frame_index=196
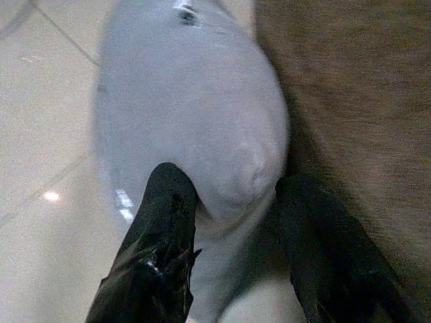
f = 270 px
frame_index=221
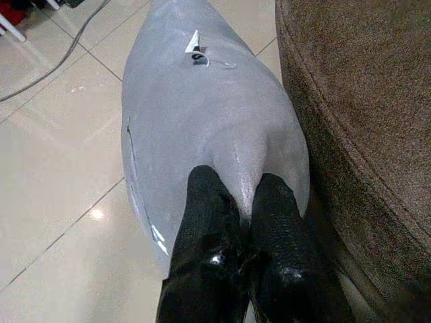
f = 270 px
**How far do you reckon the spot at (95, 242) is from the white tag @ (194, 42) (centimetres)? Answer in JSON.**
{"estimate_cm": 53.3}

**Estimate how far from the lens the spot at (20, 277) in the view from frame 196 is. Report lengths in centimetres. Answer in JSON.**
{"estimate_cm": 49.0}

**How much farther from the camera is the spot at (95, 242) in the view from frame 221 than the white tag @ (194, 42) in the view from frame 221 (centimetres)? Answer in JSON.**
{"estimate_cm": 40.1}

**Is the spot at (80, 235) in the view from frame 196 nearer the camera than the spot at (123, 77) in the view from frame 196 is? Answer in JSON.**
{"estimate": false}

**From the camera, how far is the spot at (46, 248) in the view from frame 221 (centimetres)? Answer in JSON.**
{"estimate_cm": 61.2}

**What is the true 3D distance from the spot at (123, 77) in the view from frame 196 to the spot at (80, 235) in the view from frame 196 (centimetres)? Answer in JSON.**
{"estimate_cm": 47.7}

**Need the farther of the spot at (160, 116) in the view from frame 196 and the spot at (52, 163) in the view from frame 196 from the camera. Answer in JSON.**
{"estimate": "spot at (52, 163) in the view from frame 196"}

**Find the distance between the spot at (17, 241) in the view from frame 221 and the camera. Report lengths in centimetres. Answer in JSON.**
{"estimate_cm": 64.6}

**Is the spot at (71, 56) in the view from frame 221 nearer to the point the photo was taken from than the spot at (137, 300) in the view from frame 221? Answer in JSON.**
{"estimate": false}

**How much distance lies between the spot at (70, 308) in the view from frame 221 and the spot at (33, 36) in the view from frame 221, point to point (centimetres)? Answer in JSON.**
{"estimate_cm": 113.1}

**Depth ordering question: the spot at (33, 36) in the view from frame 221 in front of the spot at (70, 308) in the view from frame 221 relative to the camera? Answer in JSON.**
{"estimate": false}

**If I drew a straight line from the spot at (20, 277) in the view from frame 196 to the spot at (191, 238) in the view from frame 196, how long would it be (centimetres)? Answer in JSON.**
{"estimate_cm": 57.4}

